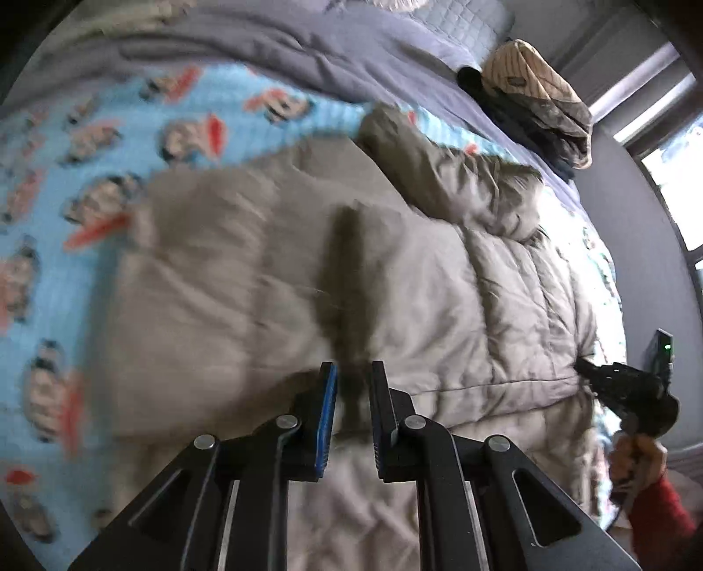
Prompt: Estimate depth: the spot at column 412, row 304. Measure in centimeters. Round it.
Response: Roughly 15 cm.

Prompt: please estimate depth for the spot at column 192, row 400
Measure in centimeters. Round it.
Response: 11 cm.

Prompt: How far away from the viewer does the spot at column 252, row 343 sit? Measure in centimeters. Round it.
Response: I'd say 13 cm.

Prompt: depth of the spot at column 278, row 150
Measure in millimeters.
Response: It's about 184 mm away.

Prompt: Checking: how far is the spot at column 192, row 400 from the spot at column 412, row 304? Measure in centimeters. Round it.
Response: Looks like 13 cm.

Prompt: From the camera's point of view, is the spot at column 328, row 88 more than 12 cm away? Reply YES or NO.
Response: YES

